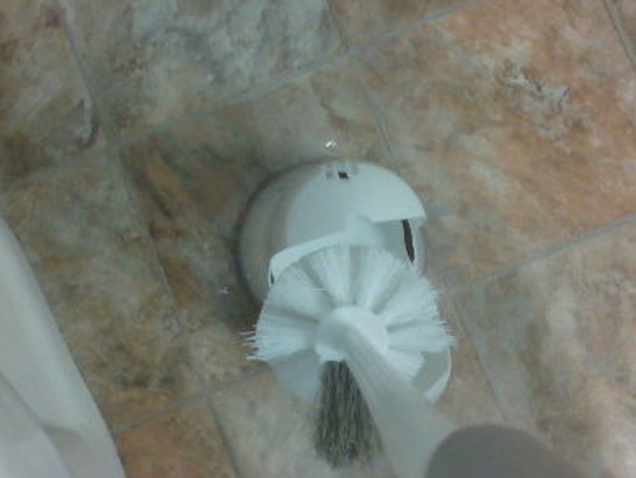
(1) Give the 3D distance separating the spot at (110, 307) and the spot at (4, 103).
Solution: I get 175 millimetres.
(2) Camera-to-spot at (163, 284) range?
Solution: The depth is 731 millimetres.
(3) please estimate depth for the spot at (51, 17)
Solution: Estimated at 744 millimetres.
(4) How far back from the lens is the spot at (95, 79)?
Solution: Estimated at 743 millimetres.
